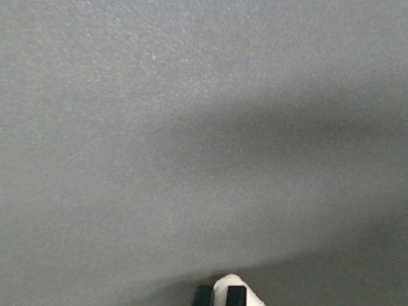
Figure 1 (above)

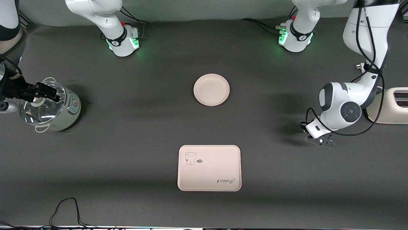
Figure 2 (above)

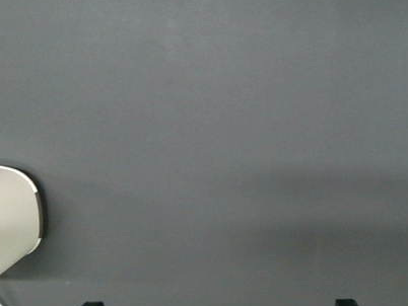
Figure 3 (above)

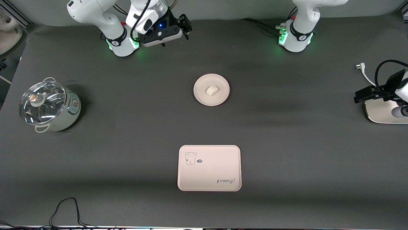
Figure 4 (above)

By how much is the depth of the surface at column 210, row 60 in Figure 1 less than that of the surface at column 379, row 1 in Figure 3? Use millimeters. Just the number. 337
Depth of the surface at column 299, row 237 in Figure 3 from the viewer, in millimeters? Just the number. 563
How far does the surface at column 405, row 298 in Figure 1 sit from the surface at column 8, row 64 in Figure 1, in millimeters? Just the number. 195
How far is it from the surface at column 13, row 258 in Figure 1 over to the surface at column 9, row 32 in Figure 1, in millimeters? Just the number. 95
